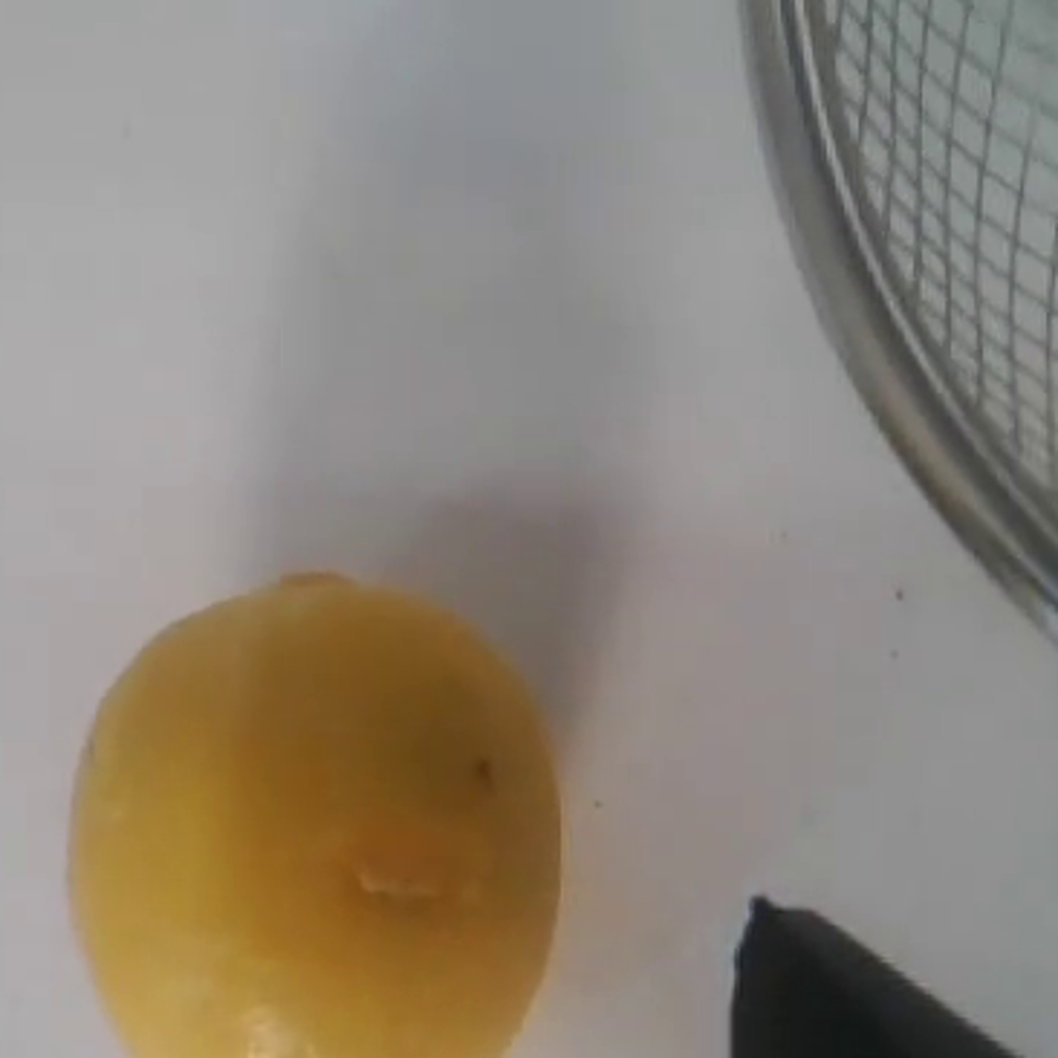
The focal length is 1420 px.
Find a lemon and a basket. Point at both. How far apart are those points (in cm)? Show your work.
Lemon: at (319, 862), depth: about 14.9 cm
Basket: at (949, 478), depth: about 12.4 cm
Difference across the image: about 6.6 cm
Depth difference = 14.9 - 12.4 = 2.5 cm
Total distance = sqrt(difference across the image^2 + depth difference^2) = sqrt(6.6^2 + 2.5^2) = 7.1 cm
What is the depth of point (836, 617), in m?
0.187
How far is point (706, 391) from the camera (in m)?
0.197
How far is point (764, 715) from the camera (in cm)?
18.8
